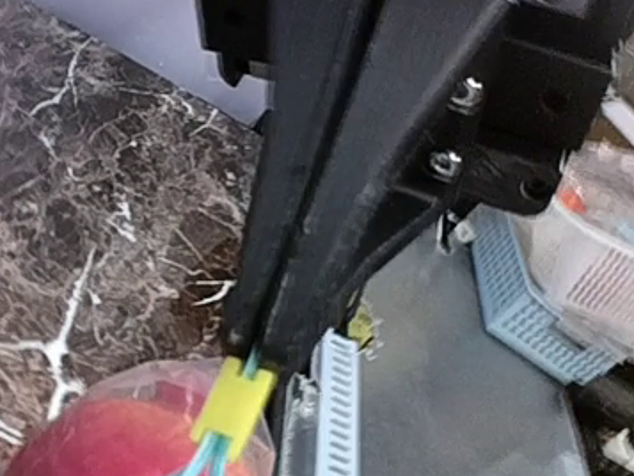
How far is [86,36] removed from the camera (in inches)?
24.72

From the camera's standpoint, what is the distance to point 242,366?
0.093 meters

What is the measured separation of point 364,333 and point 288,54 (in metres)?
0.487

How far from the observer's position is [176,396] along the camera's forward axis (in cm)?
16.1

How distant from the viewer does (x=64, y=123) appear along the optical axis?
19.81 inches

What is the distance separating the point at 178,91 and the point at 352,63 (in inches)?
23.96

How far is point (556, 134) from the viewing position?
0.137 meters

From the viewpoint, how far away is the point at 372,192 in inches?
3.75

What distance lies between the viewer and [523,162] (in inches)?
5.54

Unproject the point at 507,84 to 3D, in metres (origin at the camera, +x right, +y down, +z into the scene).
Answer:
(0.044, -0.034, 0.133)

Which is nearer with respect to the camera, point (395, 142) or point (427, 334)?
point (395, 142)

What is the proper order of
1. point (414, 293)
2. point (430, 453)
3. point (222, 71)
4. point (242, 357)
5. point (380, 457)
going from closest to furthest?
point (242, 357)
point (222, 71)
point (380, 457)
point (430, 453)
point (414, 293)

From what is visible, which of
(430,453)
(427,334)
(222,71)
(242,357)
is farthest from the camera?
(427,334)

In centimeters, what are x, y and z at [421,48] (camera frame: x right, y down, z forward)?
(1.8, -3.1, 9.9)

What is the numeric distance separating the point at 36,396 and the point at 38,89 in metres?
0.316

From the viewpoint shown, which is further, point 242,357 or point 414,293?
point 414,293

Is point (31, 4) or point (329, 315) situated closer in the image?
point (329, 315)

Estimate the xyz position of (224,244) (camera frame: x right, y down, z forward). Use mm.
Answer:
(-81, 5, 530)

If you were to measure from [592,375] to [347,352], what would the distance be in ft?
1.414

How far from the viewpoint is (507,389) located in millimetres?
676

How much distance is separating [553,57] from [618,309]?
66.0cm

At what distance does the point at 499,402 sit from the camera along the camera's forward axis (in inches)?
25.53
